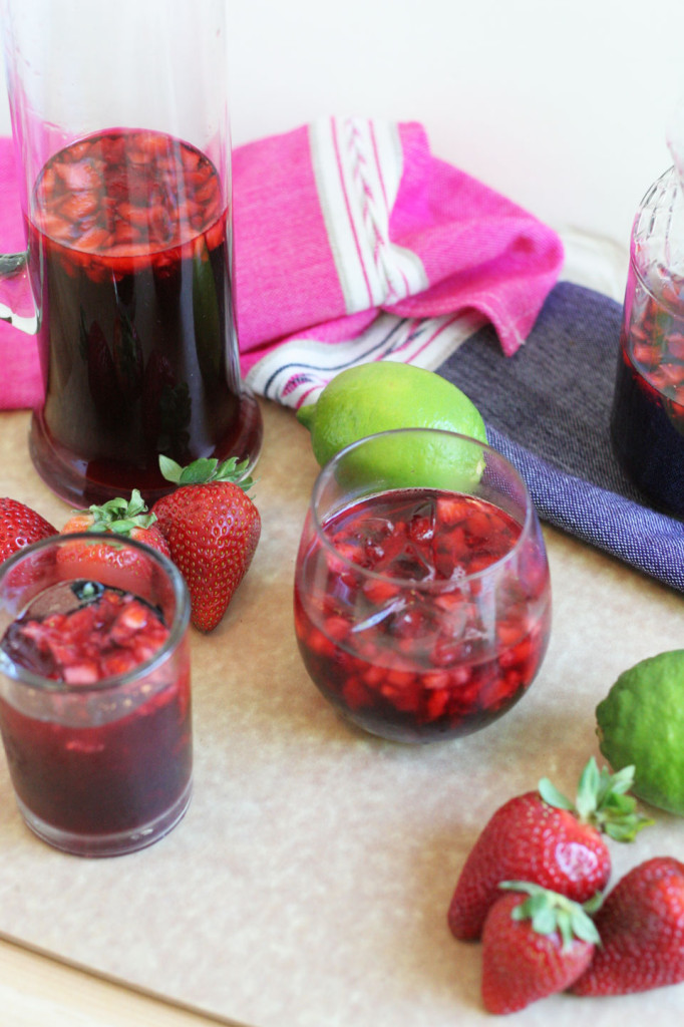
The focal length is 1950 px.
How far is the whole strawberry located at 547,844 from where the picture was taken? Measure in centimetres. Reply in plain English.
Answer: The estimated depth of the whole strawberry located at 547,844 from the camera is 61.9 centimetres.
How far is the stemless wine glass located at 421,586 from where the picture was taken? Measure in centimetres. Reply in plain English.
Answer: The estimated depth of the stemless wine glass located at 421,586 from the camera is 62.7 centimetres.
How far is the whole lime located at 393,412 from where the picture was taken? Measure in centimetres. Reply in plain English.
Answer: The estimated depth of the whole lime located at 393,412 from the camera is 74.0 centimetres.
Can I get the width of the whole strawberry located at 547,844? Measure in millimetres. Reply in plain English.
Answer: To fit around the whole strawberry located at 547,844, the fingers should spread 40 millimetres.
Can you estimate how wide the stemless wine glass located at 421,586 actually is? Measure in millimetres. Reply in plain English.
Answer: To grasp the stemless wine glass located at 421,586, the gripper must open about 86 millimetres.
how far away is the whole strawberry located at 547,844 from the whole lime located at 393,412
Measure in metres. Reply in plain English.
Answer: The vector from the whole lime located at 393,412 to the whole strawberry located at 547,844 has a length of 0.193 metres.
